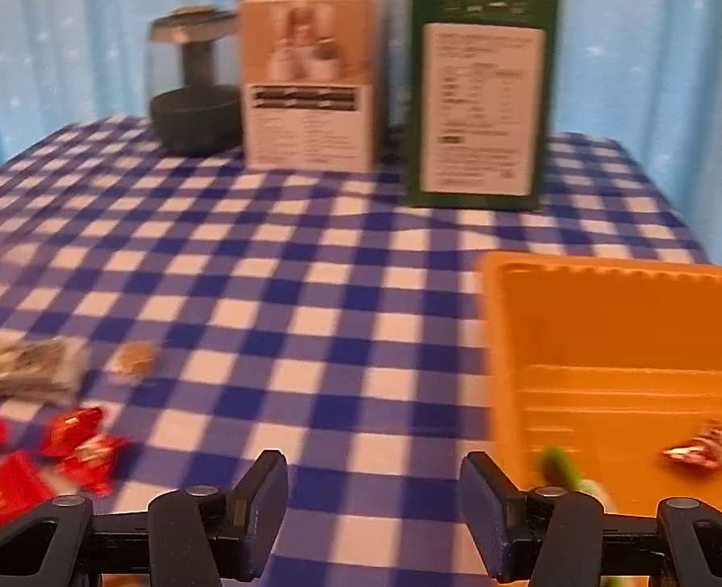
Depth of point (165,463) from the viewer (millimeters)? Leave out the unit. 299
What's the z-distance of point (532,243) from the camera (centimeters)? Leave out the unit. 48.1
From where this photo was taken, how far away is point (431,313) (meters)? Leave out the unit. 0.407
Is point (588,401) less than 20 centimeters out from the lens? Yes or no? no
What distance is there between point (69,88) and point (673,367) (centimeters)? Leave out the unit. 115.6
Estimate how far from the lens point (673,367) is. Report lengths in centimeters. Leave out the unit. 34.9
